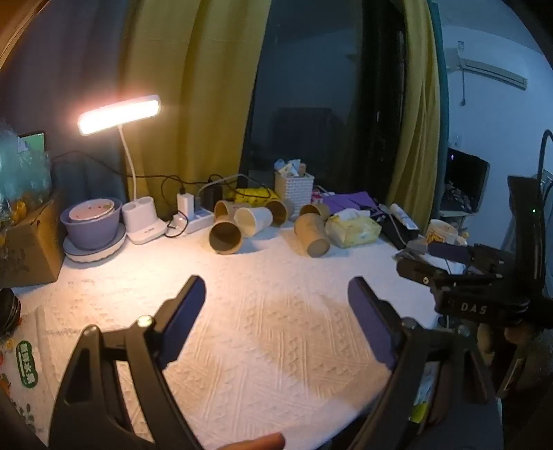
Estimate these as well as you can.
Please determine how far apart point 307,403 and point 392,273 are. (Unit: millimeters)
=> Just about 330 mm.
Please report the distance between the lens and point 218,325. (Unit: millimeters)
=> 264 mm or so.
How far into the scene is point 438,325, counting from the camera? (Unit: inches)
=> Depth: 10.3 in.
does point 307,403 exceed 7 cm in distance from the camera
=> Yes
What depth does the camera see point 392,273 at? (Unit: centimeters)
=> About 39.8 cm from the camera.
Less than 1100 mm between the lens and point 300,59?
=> Yes
